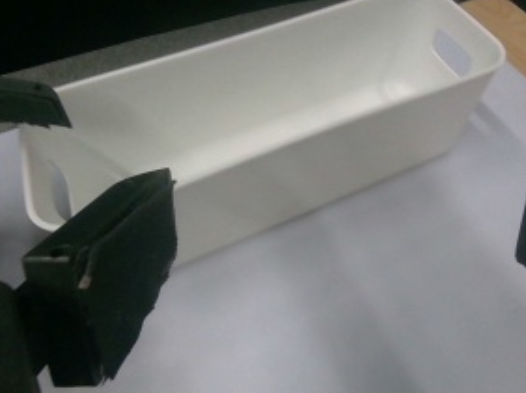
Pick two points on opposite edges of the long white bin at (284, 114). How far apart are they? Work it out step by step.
Physical size ~ 12.3 cm
Edges: (237, 36), (291, 216)
Size in the image = sqrt((291 - 237)**2 + (216 - 36)**2) = 188 px
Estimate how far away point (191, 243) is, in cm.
24.5
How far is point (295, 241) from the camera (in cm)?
28.1
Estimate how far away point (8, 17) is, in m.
1.056
